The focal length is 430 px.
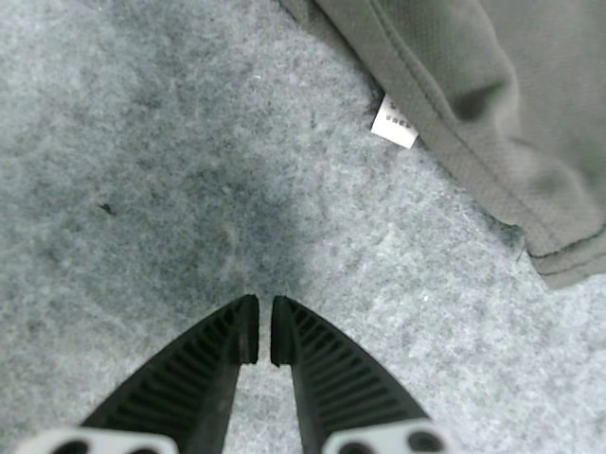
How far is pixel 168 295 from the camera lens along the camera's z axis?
128mm

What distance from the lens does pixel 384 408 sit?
0.09 meters

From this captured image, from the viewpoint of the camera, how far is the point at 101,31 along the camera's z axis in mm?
131

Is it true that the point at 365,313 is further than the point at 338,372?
Yes

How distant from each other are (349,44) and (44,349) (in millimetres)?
130

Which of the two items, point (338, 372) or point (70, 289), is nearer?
point (338, 372)

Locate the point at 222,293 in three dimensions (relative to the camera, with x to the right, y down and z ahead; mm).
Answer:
(-26, 20, 130)

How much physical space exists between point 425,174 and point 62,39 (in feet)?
0.39

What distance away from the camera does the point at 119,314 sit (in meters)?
0.13

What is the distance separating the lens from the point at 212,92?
133 mm

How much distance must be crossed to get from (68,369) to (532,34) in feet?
0.59

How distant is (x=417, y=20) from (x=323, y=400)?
0.396ft

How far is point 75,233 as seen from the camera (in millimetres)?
126

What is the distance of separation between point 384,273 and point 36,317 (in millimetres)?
104

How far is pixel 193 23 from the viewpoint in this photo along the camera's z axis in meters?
0.13

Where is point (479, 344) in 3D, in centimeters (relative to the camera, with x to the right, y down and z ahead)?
(5.4, 3.8, 13.8)

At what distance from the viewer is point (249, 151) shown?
0.437ft

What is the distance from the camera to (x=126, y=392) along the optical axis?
0.277 feet

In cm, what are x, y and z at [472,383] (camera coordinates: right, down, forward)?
(5.2, 5.0, 13.7)

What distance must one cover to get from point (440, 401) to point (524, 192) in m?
0.07
